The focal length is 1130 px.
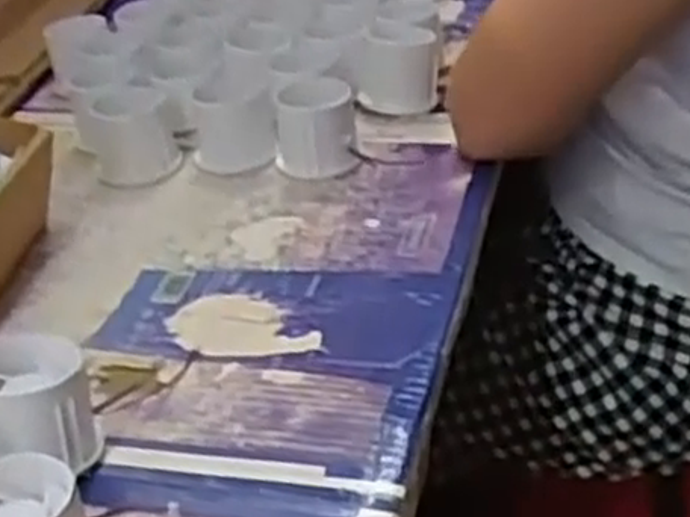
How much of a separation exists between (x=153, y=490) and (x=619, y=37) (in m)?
0.376

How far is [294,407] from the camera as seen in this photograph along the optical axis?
540mm

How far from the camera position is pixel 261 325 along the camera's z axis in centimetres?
60.5

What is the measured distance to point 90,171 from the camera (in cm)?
78.6

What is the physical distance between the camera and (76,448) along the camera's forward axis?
50.2cm

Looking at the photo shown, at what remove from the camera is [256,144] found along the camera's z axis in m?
0.787

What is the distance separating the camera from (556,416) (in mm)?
804

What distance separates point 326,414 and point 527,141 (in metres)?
0.282

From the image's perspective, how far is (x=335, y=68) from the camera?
77.2 cm

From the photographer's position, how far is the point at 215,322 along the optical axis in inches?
24.01

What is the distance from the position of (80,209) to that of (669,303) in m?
0.408

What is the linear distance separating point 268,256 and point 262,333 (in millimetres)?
81

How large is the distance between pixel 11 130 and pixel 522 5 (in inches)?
12.56

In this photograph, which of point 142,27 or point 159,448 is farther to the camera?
point 142,27

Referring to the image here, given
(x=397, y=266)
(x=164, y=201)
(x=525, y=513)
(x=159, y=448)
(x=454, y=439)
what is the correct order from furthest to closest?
(x=525, y=513) > (x=454, y=439) > (x=164, y=201) > (x=397, y=266) > (x=159, y=448)

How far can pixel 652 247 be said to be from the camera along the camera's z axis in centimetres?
78.3

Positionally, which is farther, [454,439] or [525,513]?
[525,513]

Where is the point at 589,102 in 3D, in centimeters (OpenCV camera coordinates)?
(15.4, -9.9, 71.6)

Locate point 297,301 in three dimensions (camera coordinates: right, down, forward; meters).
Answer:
(-0.026, 0.024, 0.622)

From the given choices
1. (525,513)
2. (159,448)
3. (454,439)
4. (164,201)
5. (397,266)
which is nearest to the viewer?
(159,448)

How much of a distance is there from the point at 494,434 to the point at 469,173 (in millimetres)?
209

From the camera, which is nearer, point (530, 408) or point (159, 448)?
point (159, 448)

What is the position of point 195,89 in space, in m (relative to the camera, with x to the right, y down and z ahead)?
(-0.100, -0.113, 0.756)
